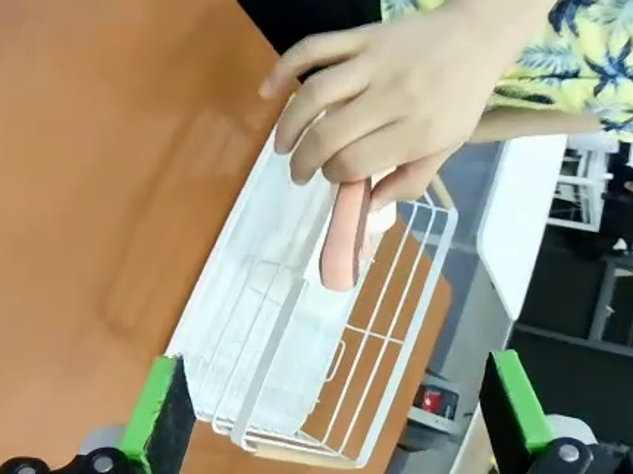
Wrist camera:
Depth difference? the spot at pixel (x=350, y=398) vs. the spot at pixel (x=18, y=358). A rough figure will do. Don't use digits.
forty-nine centimetres
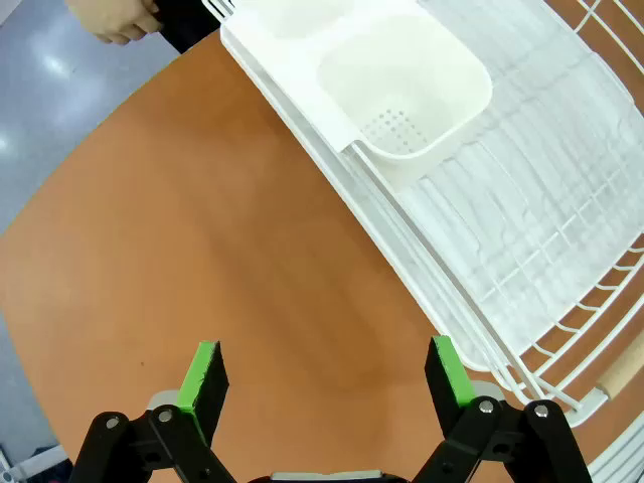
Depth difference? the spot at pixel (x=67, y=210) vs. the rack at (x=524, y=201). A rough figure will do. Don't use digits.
six centimetres
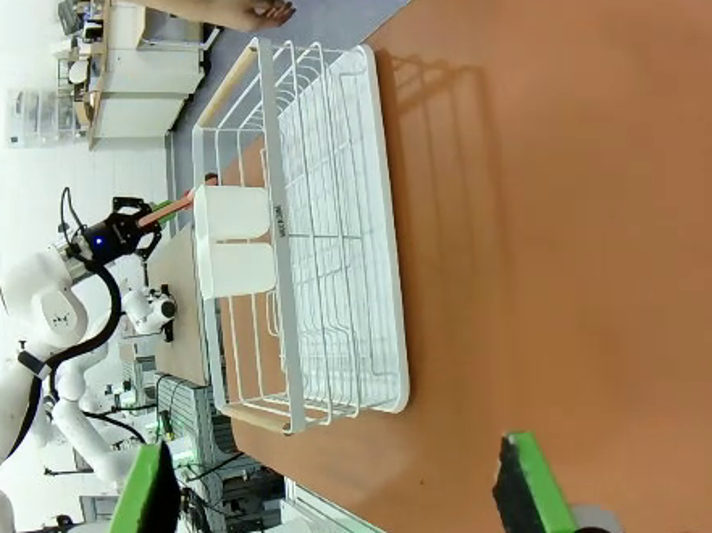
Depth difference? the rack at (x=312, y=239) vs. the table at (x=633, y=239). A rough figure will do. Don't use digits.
thirty-seven centimetres
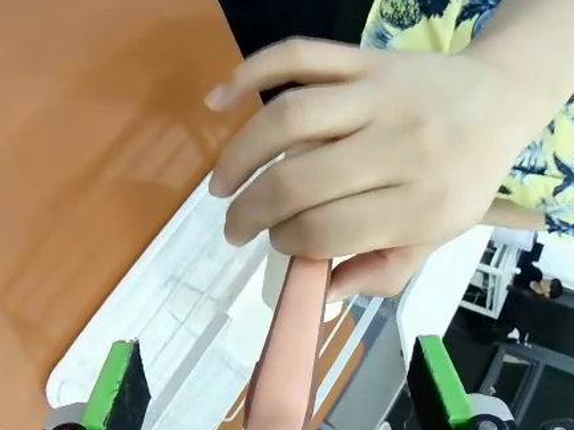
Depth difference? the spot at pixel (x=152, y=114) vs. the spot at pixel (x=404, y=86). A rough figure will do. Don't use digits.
twenty-five centimetres
